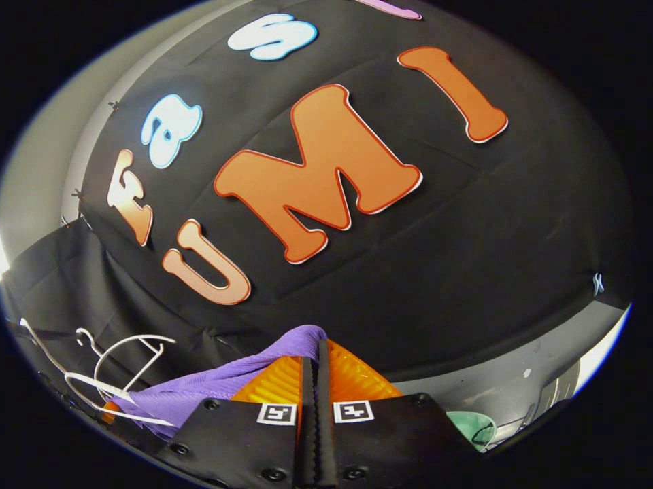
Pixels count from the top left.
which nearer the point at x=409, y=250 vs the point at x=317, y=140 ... point at x=317, y=140
